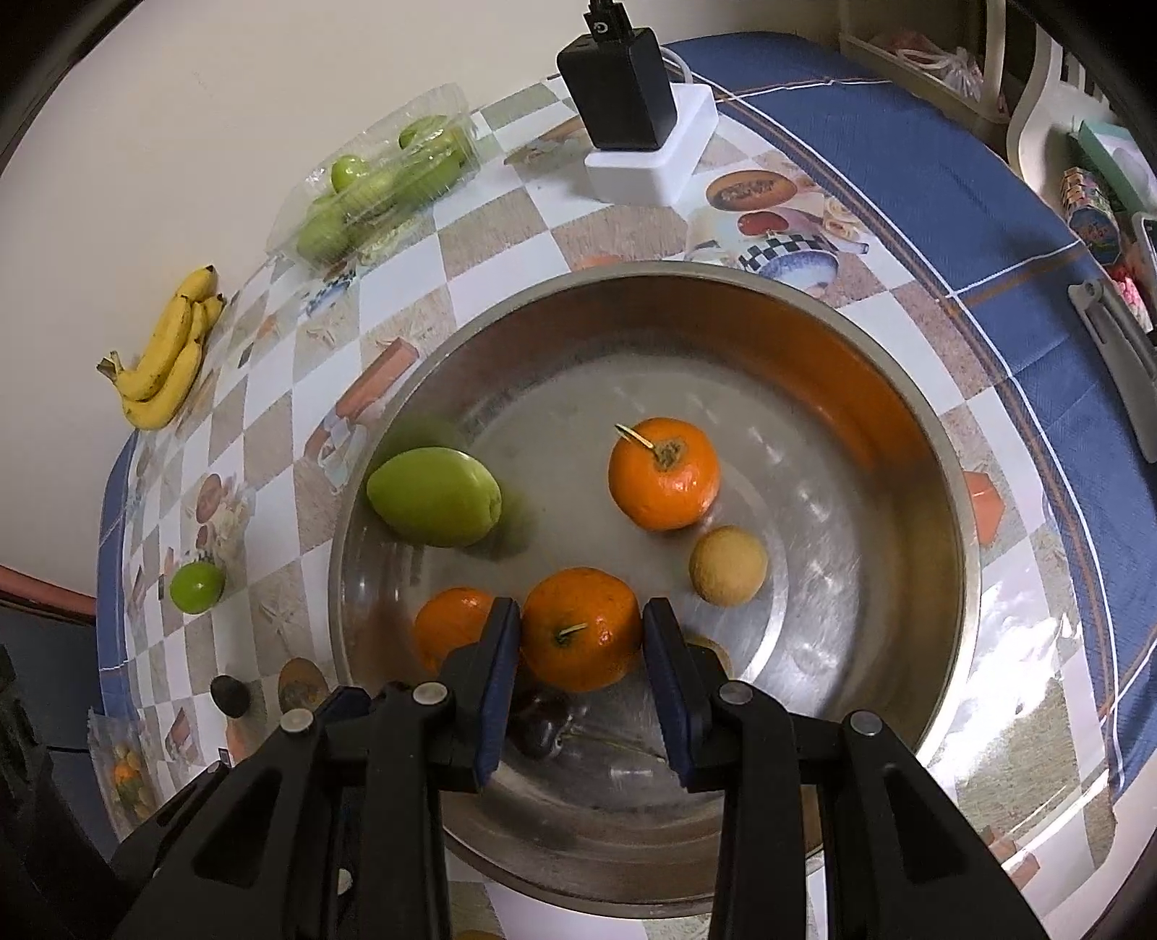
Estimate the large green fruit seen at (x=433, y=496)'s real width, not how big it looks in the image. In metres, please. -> approx. 0.039m
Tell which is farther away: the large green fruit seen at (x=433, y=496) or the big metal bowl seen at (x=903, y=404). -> the large green fruit
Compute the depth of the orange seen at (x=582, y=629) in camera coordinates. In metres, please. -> approx. 0.116m
